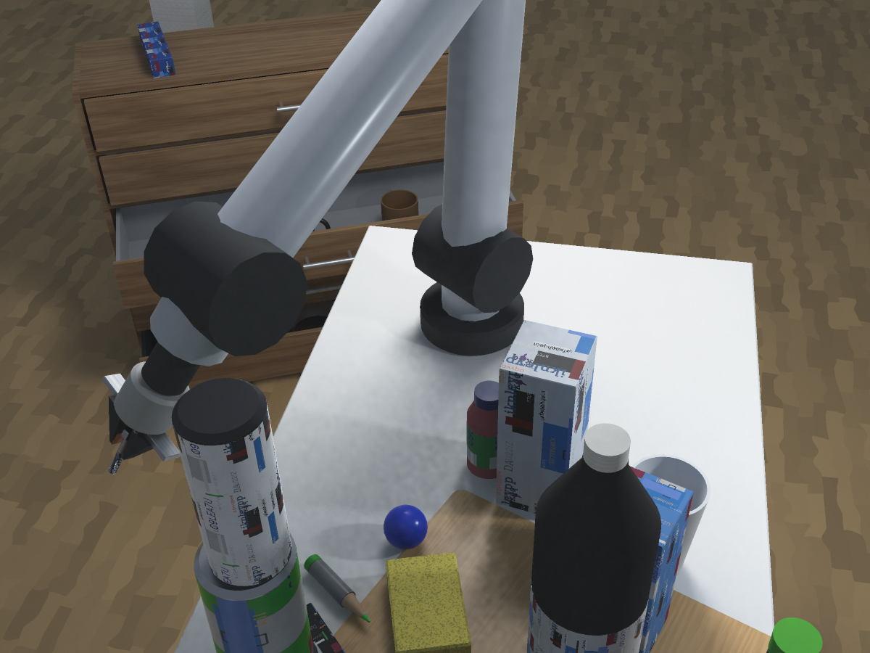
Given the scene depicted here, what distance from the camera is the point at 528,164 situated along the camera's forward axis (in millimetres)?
2979

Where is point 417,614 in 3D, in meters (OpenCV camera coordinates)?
(-0.016, 0.255, 0.899)

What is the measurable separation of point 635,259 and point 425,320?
32.2 cm

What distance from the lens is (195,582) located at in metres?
1.850

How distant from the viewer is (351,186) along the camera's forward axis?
2280mm

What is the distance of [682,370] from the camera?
118.2 cm

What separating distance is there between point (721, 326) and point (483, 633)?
1.731 feet

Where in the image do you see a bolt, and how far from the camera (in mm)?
(120,451), 958 mm

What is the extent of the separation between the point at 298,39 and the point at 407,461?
131.5 centimetres

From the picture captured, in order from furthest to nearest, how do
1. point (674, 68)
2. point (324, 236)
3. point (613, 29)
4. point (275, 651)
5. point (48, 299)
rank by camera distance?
point (613, 29)
point (674, 68)
point (48, 299)
point (324, 236)
point (275, 651)

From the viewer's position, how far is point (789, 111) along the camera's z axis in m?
3.197

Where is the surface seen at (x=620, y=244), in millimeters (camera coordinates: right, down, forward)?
(486, -213, 2651)

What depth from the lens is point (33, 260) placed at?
8.708ft

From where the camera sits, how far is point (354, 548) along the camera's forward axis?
3.253 ft

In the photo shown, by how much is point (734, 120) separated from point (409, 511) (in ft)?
8.276

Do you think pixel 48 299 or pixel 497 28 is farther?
pixel 48 299

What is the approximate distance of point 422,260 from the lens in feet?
3.889

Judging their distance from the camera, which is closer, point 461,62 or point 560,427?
point 560,427
